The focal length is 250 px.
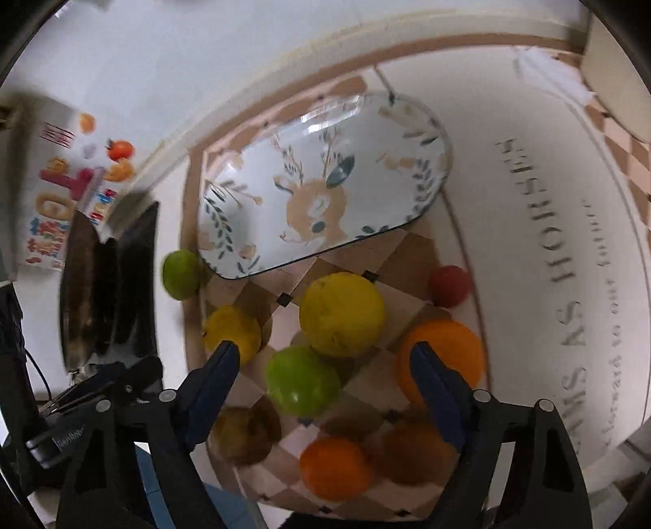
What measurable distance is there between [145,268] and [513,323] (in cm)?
50.3

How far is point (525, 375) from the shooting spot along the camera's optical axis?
0.135 m

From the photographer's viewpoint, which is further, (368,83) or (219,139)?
(219,139)

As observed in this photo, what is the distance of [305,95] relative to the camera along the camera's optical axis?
266 mm

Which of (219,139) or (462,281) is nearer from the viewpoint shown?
(462,281)

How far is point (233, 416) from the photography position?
20.0 cm

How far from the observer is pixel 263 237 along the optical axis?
24.3 cm

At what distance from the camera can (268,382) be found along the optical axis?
0.576ft

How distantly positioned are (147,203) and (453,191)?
534mm

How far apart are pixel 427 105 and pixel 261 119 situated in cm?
21.9

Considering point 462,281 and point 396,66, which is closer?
point 462,281

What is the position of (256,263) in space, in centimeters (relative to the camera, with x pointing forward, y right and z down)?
(23.3, -6.4, -1.2)

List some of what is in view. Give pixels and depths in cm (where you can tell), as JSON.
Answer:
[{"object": "green apple", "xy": [303, 380], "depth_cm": 16.3}, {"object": "large yellow fruit", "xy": [342, 314], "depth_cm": 15.2}, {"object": "big orange", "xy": [444, 356]}]

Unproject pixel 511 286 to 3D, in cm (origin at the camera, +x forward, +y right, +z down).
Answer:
(15.1, 14.1, 0.7)

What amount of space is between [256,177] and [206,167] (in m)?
0.135

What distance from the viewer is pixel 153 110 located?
0.847 ft

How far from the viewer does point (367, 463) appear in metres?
0.151

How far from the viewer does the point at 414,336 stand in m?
0.155
